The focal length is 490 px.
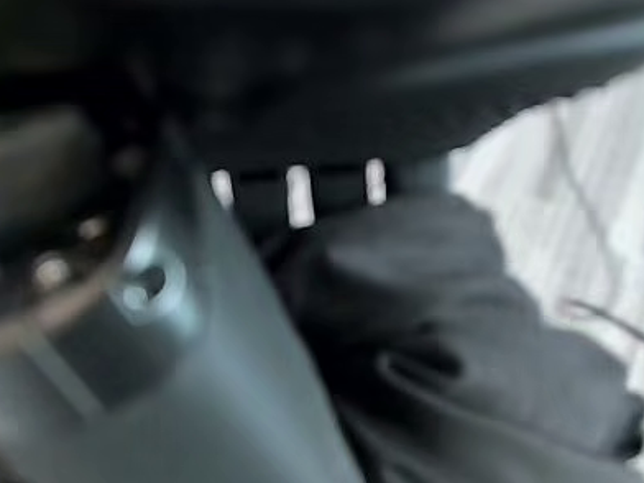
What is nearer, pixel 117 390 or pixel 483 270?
pixel 117 390

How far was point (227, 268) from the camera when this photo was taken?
0.067 metres

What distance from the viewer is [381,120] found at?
67mm

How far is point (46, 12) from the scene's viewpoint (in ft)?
0.163

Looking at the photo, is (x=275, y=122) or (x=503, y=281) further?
(x=503, y=281)

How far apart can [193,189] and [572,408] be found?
102 millimetres

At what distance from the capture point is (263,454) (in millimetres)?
71

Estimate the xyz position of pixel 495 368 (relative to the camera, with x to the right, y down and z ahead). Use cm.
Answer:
(3.8, 2.8, 11.0)

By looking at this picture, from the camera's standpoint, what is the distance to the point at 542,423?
0.113 meters

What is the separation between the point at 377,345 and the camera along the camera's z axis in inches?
4.34

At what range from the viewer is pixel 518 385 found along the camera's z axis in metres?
0.112

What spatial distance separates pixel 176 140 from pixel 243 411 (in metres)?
0.037

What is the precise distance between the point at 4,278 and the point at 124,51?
30mm

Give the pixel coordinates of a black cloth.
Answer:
[465, 398]

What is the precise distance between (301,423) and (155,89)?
0.052 metres

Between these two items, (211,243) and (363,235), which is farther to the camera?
(363,235)

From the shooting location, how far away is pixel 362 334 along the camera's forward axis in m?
0.111

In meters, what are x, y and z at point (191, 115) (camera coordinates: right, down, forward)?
(-0.017, -0.016, 0.062)
